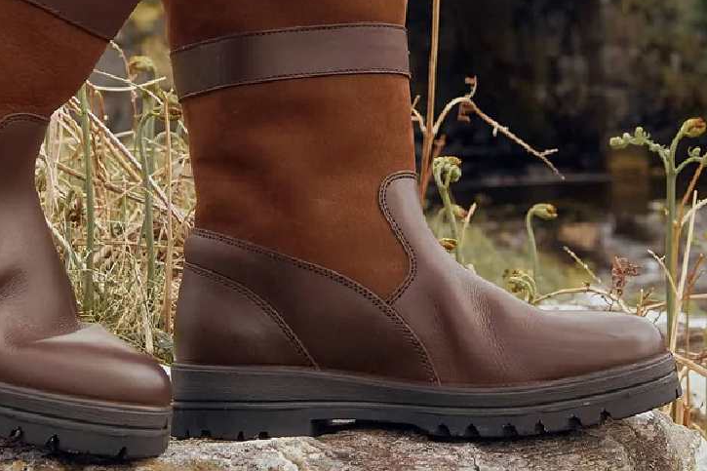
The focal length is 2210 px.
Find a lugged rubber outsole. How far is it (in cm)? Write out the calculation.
Location: (406, 401)
Endpoints: (176, 405), (677, 398)
Span in pixels = sqrt((677 - 176)^2 + (405 - 398)^2) = 501 px
Actual span: about 29.7 cm
Distance = focal length * actual span / span in pixels = 2210 * 29.7 / 501 = 131.0 cm
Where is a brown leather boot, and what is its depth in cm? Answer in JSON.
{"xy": [344, 154], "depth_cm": 130.5}
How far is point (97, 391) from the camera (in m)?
1.163
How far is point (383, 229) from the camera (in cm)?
130.6
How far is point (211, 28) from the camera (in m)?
1.324
